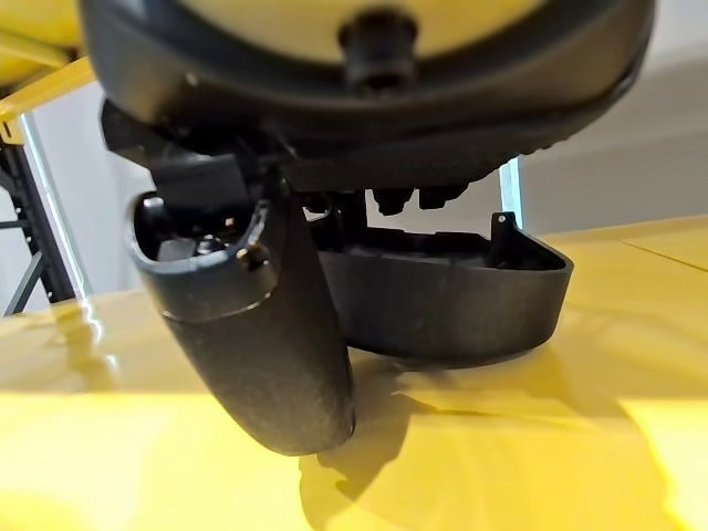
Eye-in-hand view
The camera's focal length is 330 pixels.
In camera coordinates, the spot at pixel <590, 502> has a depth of 7.9 centimeters.
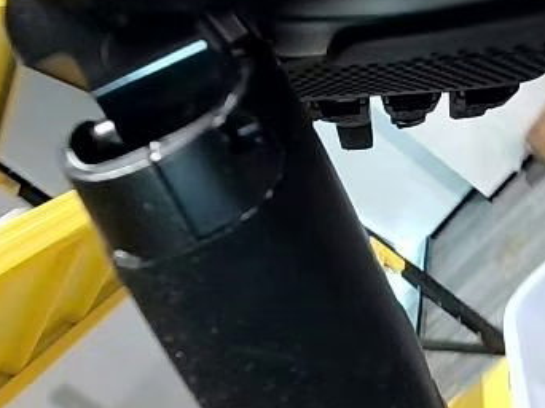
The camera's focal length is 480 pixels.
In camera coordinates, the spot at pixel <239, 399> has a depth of 6.3 centimeters.
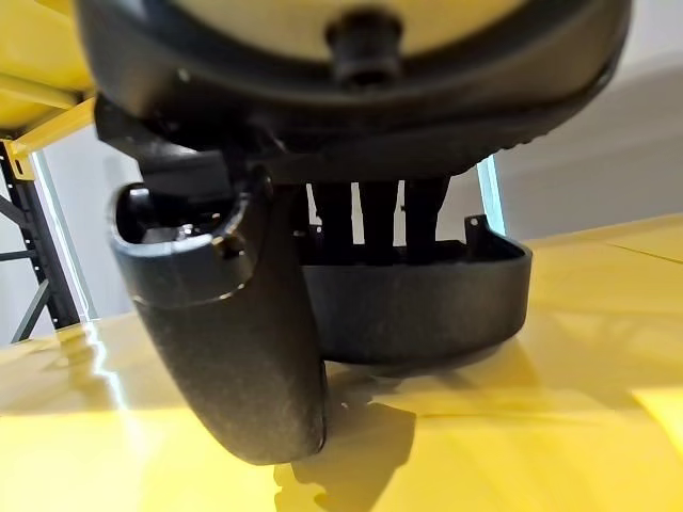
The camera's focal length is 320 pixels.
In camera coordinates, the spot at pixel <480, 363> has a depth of 14.5 centimeters.
